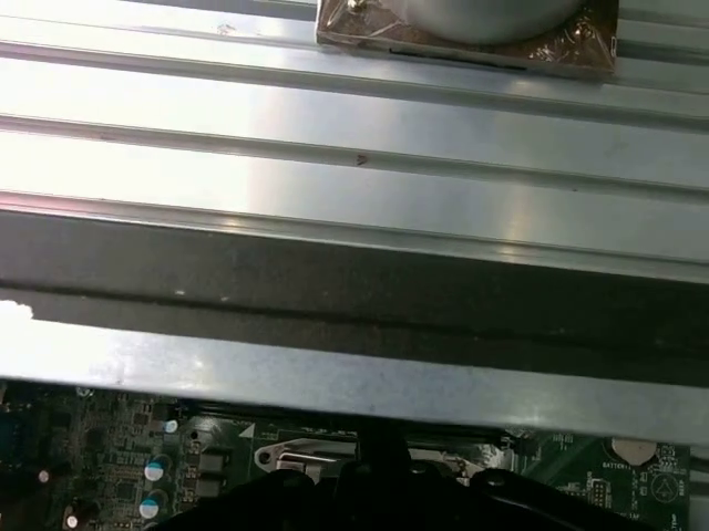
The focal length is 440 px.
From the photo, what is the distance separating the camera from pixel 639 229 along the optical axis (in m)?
0.23

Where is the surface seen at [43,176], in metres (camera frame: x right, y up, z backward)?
(-0.158, 0.048, -0.223)

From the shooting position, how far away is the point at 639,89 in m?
0.24

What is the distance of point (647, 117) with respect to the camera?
0.781ft

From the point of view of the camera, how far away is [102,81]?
0.23 meters

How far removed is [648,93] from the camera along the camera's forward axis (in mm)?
238

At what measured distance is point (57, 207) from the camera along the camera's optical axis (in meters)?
0.22

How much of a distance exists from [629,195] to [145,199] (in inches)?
10.00

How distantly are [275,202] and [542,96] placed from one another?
155 millimetres

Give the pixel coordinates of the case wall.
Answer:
(355, 382)

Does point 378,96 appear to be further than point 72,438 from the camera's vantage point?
Yes

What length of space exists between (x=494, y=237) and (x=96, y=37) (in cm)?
23.5

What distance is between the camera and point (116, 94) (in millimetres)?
230

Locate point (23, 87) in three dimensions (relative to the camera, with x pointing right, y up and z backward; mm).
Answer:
(-172, 96, -228)

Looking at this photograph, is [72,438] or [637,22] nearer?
[72,438]

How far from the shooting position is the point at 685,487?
195 millimetres

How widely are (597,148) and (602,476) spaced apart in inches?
6.43

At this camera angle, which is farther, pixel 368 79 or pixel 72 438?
pixel 368 79
